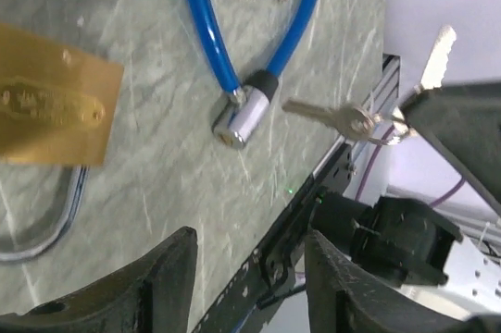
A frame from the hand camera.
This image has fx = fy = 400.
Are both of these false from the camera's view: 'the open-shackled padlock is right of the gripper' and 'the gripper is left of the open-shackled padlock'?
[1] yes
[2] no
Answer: 1
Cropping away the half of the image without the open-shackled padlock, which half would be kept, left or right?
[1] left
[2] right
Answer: 1
